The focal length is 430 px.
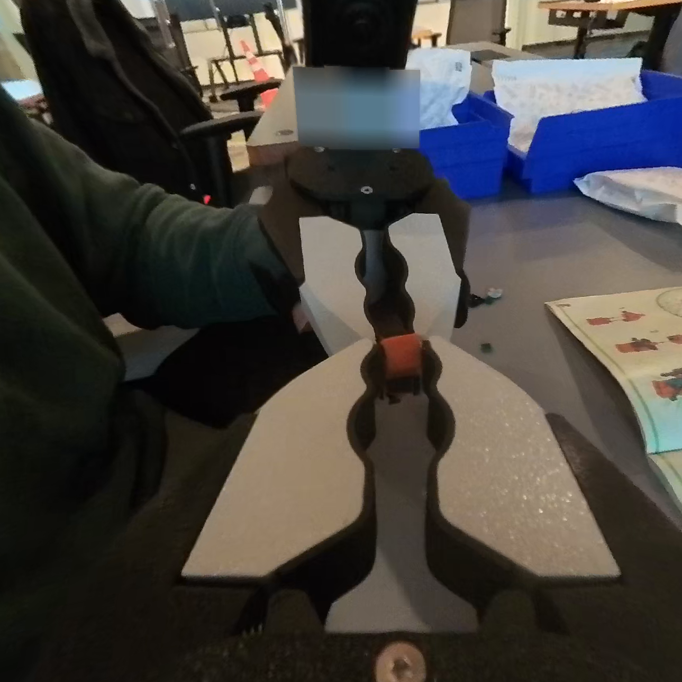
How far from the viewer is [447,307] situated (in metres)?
0.167

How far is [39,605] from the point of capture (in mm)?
210

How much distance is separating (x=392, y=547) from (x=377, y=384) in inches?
6.20

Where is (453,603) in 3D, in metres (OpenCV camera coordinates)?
(0.060, 0.137, 0.203)

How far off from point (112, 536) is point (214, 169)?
1.159 meters

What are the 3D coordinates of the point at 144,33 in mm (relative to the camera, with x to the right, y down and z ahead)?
(-534, -871, 1401)

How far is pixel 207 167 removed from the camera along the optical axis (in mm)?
1366

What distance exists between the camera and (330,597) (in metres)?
0.071

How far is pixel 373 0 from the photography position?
17.0cm

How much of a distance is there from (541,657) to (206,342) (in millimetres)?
393

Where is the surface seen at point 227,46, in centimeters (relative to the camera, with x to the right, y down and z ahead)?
(-120.3, -337.4, 550.3)

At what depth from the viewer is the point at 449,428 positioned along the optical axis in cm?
8.9

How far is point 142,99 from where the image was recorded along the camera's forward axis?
1208 millimetres

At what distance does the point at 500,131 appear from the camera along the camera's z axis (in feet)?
1.837

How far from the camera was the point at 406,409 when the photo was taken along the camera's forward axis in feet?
1.045

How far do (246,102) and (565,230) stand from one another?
4.629 feet
